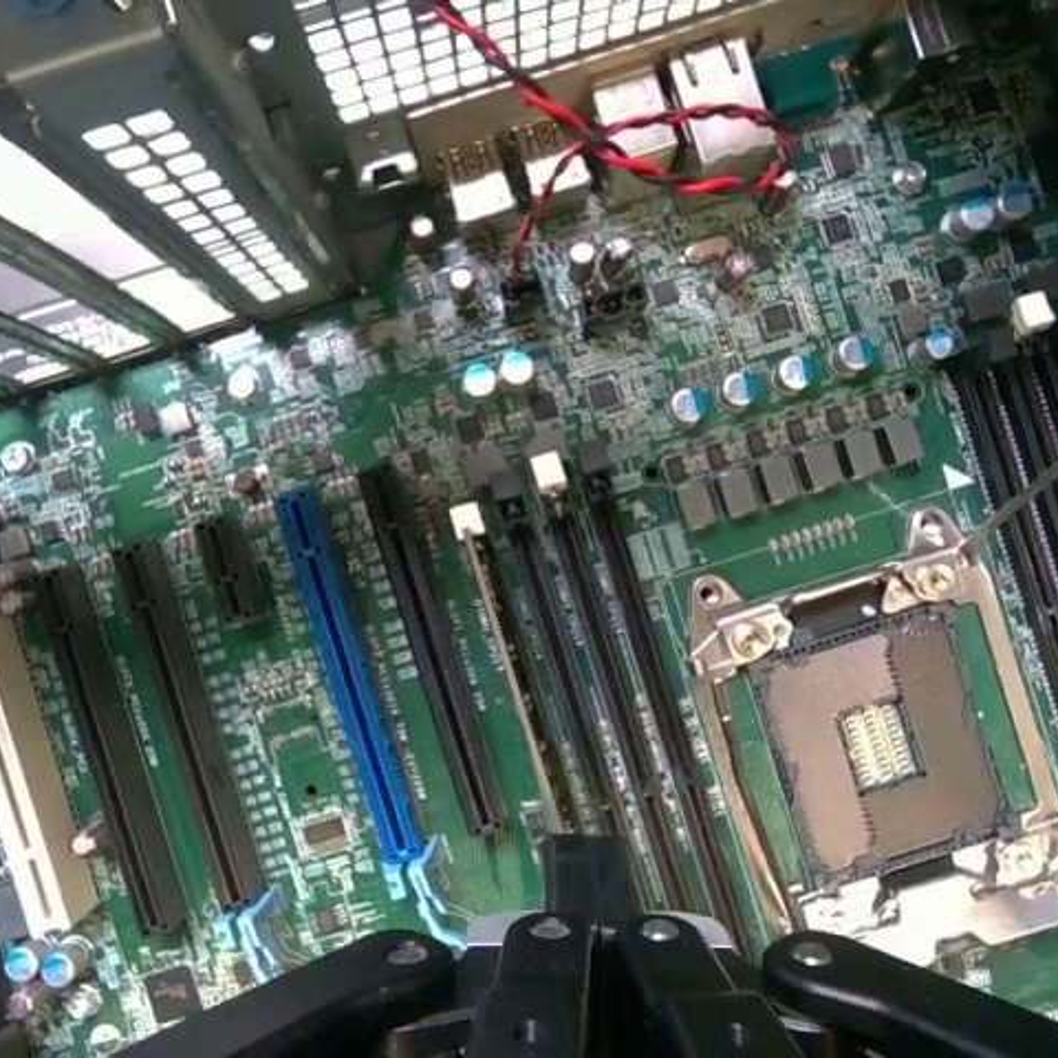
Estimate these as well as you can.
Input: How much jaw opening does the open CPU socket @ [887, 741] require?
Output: ~0.078 metres
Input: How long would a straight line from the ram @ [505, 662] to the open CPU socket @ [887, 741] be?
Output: ~0.095 metres
